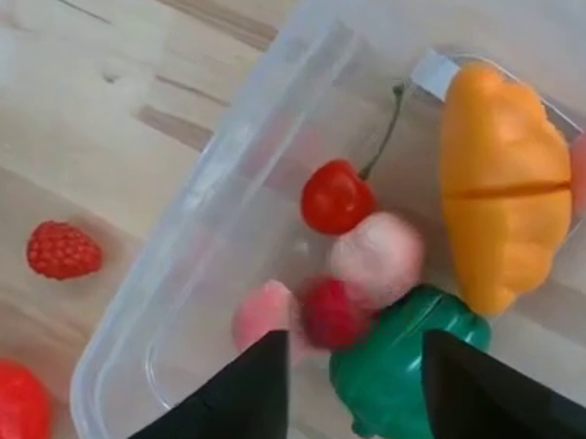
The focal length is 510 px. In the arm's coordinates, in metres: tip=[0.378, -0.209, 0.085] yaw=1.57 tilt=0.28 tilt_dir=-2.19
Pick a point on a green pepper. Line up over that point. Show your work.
Green pepper: pixel (406, 364)
Spot straight below the gripper: (387, 284)
Gap right in the picture ≈ 0.007 m
Gap up in the picture ≈ -0.024 m
Picture right, in the arm's axes = (cos(yaw), sin(yaw)) = (cos(1.57), sin(1.57)) = (0.001, 1.000)
Picture up, in the arm's axes = (-sin(yaw), cos(yaw)) = (-1.000, 0.001)
Move = gap right · picture right + gap up · picture up = 0.007 · (0.001, 1.000) + (-0.024) · (-1.000, 0.001) = (0.024, 0.007) m
Goal = tip + move = (0.378, -0.209) + (0.024, 0.007) = (0.402, -0.202) m
Length of the move = √(0.024² + 0.007²) = 0.025 m
Lined up before moving (within 0.02 m)? 0.025 ≥ 0.02, so no
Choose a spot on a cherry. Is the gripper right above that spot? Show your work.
Cherry: pixel (336, 198)
Spot straight below the gripper: (387, 284)
Gap right in the picture ≈ -0.018 m
Gap up in the picture ≈ 0.027 m
Picture right, in the arm's axes = (cos(yaw), sin(yaw)) = (cos(1.57), sin(1.57)) = (0.001, 1.000)
Picture up, in the arm's axes = (-sin(yaw), cos(yaw)) = (-1.000, 0.001)
Move = gap right · picture right + gap up · picture up = -0.018 · (0.001, 1.000) + 0.027 · (-1.000, 0.001) = (-0.027, -0.018) m
Goal = tip + move = (0.378, -0.209) + (-0.027, -0.018) = (0.351, -0.227) m
Length of the move = √((-0.027)² + (-0.018)²) = 0.032 m
Lined up (within 0.02 m)? 0.032 ≥ 0.02, so no
